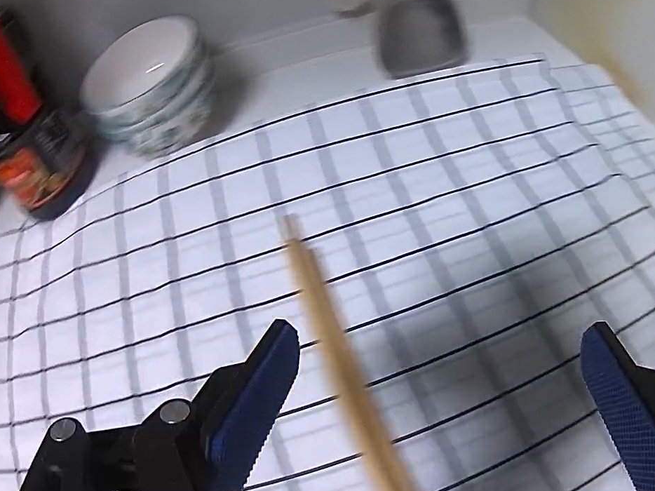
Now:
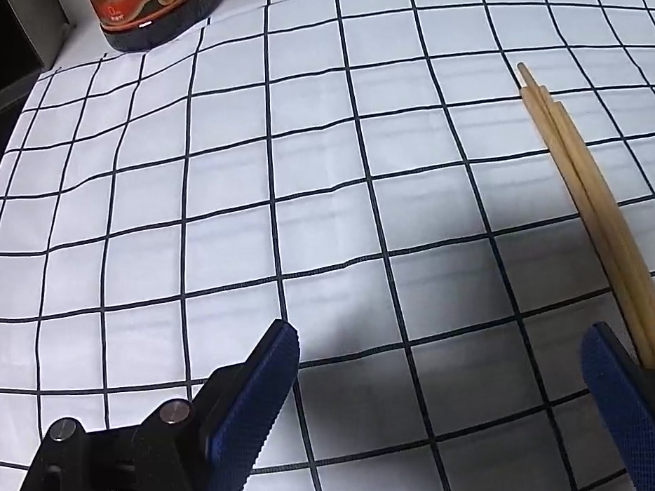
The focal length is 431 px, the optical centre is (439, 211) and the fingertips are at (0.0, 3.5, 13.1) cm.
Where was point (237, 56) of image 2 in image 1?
[105, 232]
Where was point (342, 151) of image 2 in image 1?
[167, 307]
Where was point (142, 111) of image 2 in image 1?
[53, 277]
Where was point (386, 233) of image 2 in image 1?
[192, 365]
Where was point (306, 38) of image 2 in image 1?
[146, 214]
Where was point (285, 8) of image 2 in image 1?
[133, 185]
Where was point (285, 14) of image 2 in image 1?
[132, 191]
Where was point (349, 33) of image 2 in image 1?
[173, 206]
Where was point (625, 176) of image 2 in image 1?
[364, 302]
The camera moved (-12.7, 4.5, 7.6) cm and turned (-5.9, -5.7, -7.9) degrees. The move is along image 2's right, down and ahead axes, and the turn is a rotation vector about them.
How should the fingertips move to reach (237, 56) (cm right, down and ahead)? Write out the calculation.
In image 1: (105, 232)
Lens distortion: too large to triangulate
Depth ≈ 22.8 cm
Right of the camera ≈ -12.3 cm
Down from the camera ≈ -9.4 cm
From the fingertips = (right, down, depth) - fingertips = (-12.3, -9.4, 22.8) - (0.0, 3.5, 13.1) = (-12.3, -12.9, 9.7) cm
Between the fingers? no
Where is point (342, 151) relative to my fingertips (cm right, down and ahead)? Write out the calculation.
In image 1: (167, 307)
Lens distortion: too large to triangulate
Depth ≈ 20.7 cm
Right of the camera ≈ -4.8 cm
Down from the camera ≈ -3.0 cm
From the fingertips = (right, down, depth) - fingertips = (-4.8, -3.0, 20.7) - (0.0, 3.5, 13.1) = (-4.8, -6.5, 7.6) cm
Between the fingers? no
